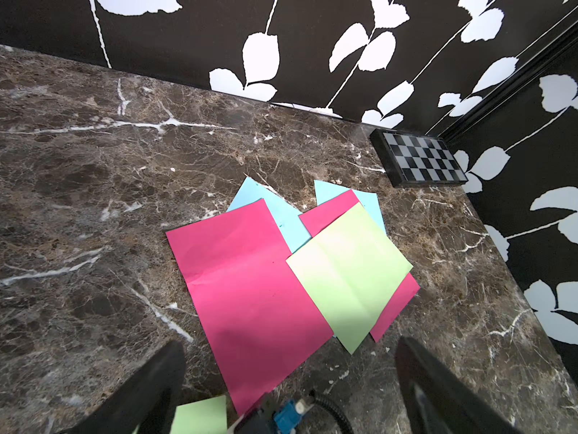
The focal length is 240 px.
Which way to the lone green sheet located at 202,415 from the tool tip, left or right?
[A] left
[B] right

A

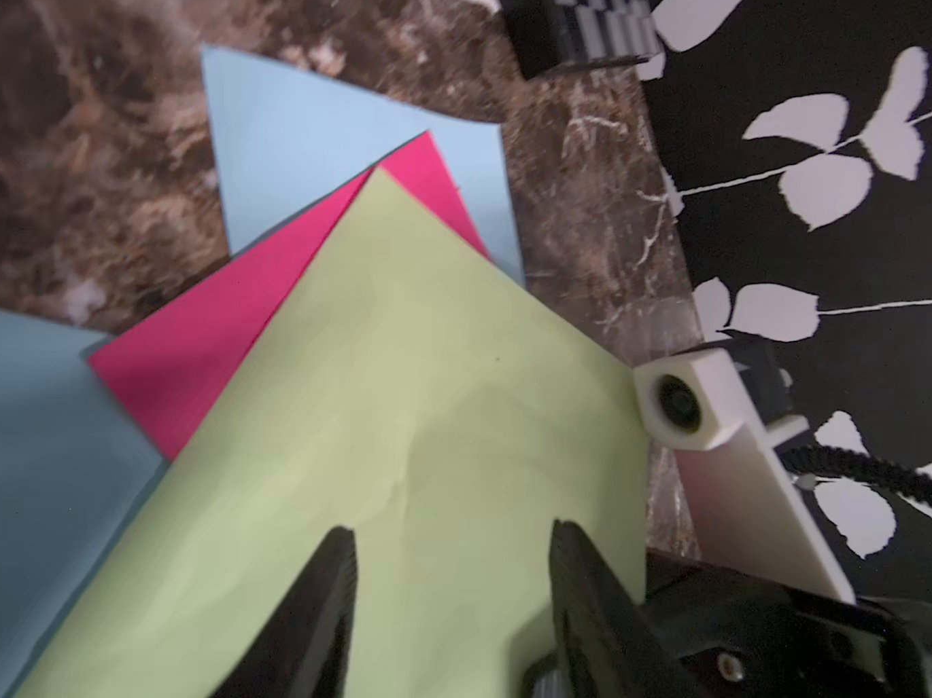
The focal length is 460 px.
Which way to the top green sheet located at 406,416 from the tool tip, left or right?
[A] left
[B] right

A

